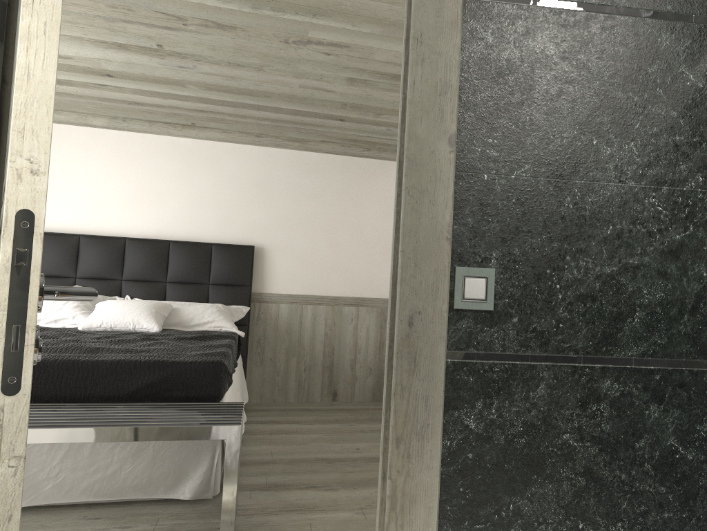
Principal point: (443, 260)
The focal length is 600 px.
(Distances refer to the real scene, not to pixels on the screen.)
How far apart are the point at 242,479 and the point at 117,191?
359 centimetres

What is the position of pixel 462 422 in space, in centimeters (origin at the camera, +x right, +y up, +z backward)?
(6, -49, -183)

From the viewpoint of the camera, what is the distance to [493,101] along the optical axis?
6.20 ft

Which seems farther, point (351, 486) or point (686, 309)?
point (351, 486)

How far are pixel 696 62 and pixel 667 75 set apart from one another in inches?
4.5

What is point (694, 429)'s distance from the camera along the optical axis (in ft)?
6.30

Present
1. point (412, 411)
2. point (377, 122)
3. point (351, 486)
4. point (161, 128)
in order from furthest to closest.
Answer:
1. point (161, 128)
2. point (377, 122)
3. point (351, 486)
4. point (412, 411)

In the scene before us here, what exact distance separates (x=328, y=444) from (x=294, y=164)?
10.2ft

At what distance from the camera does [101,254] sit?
5814mm

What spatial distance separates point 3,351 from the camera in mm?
862

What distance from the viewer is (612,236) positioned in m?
1.92

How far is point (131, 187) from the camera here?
6.04m

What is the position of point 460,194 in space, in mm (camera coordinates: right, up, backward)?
(52, 205, -1863)

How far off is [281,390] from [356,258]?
5.32ft

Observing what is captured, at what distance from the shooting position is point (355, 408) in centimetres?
626

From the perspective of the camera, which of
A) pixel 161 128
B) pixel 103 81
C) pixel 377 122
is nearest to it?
pixel 103 81

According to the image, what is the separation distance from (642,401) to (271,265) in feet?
16.9

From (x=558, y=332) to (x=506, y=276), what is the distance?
24 cm

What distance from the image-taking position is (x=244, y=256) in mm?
6213

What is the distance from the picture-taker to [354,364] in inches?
261

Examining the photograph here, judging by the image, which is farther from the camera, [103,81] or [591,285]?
[103,81]

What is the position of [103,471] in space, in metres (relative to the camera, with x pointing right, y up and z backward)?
(-1.84, -1.14, -3.27)

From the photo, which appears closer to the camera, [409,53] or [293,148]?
[409,53]
